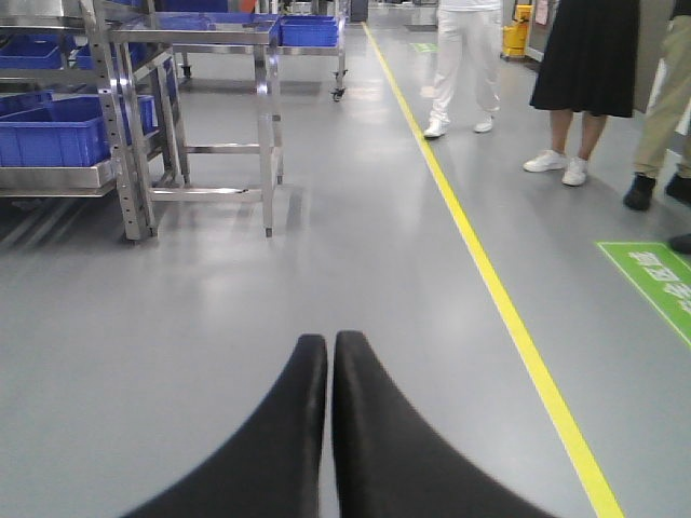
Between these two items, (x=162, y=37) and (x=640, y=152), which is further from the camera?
(x=640, y=152)

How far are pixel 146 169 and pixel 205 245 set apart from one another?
363 mm

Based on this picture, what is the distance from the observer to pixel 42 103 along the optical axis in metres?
2.351

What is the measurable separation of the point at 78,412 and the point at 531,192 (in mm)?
2154

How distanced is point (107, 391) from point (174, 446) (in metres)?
0.279

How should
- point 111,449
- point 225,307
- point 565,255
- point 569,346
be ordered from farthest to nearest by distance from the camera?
point 565,255 → point 225,307 → point 569,346 → point 111,449

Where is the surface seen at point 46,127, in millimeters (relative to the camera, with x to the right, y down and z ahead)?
(-943, -357, 1781)

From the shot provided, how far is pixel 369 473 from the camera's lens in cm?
6.8

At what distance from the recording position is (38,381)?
1424mm

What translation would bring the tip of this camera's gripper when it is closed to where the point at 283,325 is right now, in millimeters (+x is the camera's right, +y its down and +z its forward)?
(-153, 247, 1530)

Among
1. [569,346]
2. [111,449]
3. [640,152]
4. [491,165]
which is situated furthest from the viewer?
[491,165]

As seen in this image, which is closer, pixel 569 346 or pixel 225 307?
pixel 569 346

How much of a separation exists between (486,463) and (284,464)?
4.231 ft

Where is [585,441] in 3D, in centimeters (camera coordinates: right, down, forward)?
(59.6, 48.7, 127.3)

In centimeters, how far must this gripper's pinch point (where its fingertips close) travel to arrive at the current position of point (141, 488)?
121.0

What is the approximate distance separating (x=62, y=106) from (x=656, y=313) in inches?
92.60

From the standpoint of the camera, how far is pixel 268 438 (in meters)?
0.075

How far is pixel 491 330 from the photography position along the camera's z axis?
1.643m

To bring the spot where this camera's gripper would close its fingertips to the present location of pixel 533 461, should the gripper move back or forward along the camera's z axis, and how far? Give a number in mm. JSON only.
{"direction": "forward", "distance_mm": 1097}

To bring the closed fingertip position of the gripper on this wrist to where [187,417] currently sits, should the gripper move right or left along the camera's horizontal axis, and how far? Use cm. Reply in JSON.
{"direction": "left", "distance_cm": 35.8}

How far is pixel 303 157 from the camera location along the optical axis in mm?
3034

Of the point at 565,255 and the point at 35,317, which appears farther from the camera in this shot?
the point at 565,255

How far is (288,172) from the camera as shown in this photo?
9.248ft

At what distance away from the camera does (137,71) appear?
1.931 m

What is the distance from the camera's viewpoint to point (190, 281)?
186.7 centimetres

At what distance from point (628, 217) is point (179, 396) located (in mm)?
2050

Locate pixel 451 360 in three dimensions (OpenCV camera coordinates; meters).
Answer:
(0.336, 0.354, 1.514)
